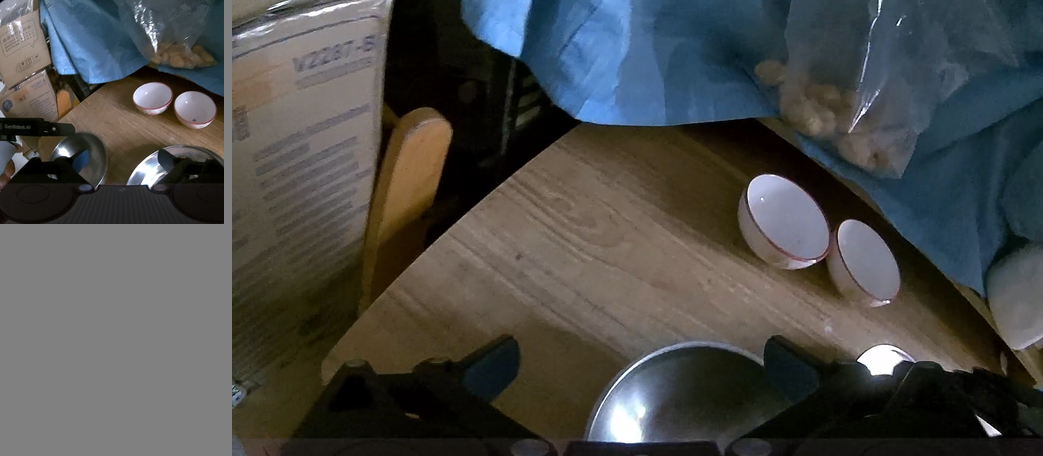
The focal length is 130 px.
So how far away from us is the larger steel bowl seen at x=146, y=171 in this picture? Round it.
0.17 metres.

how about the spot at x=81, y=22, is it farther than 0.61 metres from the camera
No.

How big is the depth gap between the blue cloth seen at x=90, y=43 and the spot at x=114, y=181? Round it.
0.10 metres.

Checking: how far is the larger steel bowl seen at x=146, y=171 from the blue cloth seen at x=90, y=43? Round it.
0.32 metres.

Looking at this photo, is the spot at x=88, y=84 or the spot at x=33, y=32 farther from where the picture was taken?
The spot at x=88, y=84.

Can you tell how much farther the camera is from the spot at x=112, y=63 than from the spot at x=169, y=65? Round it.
0.12 metres.

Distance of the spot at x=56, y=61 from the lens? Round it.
0.31 metres.

